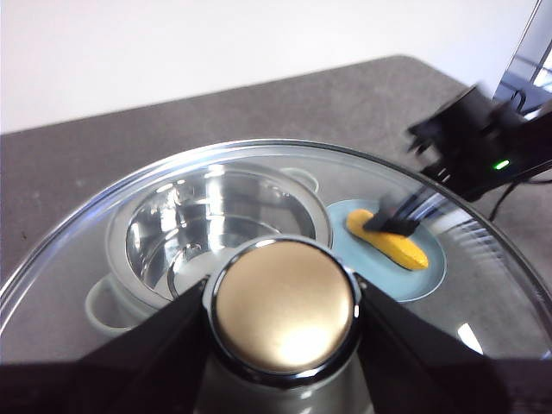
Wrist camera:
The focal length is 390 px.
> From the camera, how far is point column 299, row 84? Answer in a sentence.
Relative to the camera, point column 299, row 84 sits at a depth of 961 millimetres.
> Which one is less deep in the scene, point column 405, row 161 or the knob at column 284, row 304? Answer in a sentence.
Between point column 405, row 161 and the knob at column 284, row 304, the one that comes first in depth is the knob at column 284, row 304.
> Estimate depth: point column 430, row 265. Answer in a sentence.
Measured from the camera, point column 430, row 265 is 568 millimetres away.
